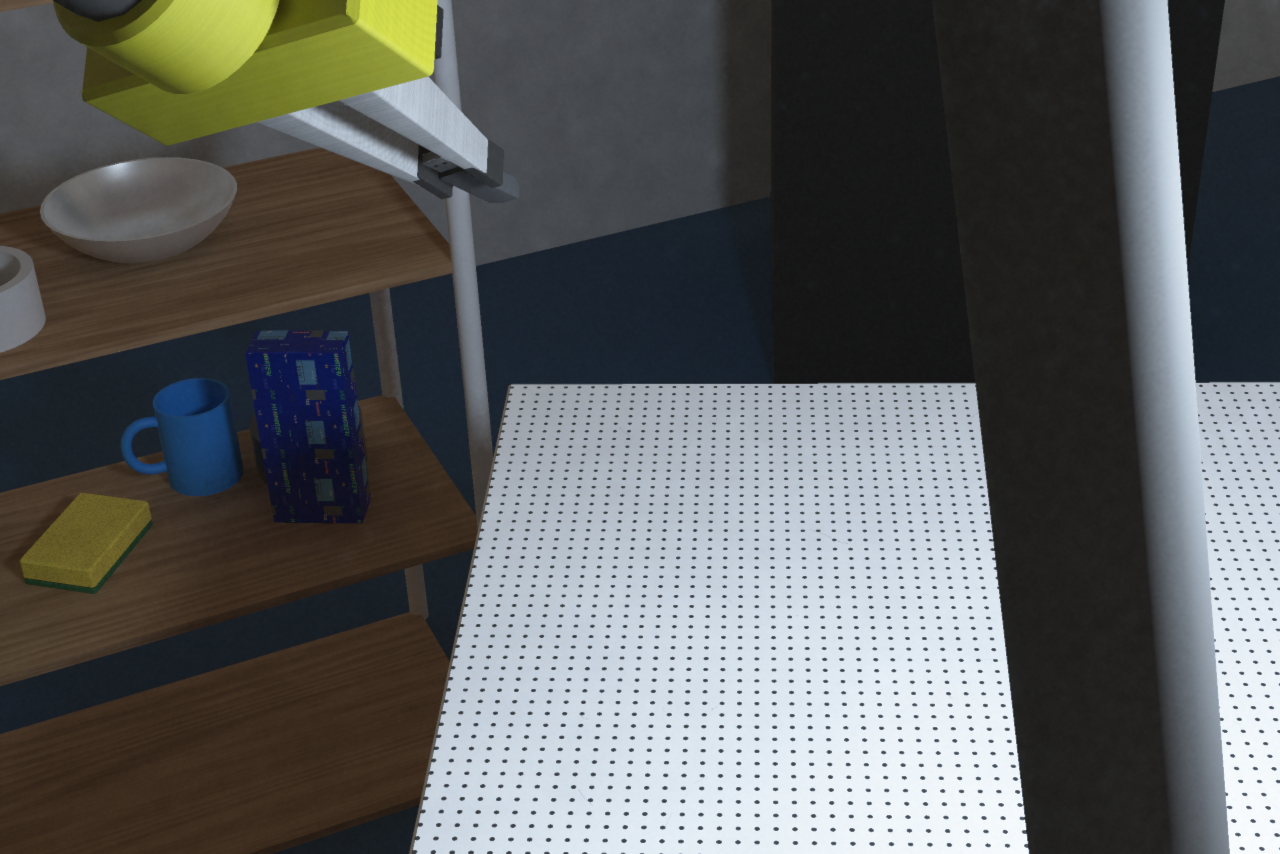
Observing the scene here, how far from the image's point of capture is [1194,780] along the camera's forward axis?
504 millimetres

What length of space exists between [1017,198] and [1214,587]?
0.604 metres

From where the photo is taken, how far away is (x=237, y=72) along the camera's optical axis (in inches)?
27.55

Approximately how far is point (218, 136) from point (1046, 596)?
2.150 metres

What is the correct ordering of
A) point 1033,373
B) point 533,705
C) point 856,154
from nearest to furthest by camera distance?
1. point 1033,373
2. point 533,705
3. point 856,154

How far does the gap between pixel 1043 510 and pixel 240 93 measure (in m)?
0.379

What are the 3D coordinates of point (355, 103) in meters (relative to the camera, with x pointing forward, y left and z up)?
(0.740, 0.113, 0.128)

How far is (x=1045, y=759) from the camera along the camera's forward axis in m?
0.511

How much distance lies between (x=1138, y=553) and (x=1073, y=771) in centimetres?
6.7

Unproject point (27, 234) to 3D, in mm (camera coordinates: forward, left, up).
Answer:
(1602, 525, 165)

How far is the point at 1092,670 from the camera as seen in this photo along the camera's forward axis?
0.491m

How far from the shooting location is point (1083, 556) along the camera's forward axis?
0.480 meters

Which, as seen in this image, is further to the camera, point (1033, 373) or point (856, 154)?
point (856, 154)

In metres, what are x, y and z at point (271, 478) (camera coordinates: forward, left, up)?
(1.685, 0.332, -0.046)

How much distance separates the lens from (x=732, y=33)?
9.008 feet

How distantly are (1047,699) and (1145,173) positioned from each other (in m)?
0.145

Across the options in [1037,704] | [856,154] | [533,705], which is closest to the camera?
[1037,704]

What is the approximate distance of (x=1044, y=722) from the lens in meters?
0.507

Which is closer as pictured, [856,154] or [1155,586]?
[1155,586]

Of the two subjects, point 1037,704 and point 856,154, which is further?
point 856,154

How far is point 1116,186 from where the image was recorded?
1.469 feet

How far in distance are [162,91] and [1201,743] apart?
45.0cm

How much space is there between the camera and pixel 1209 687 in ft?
1.649
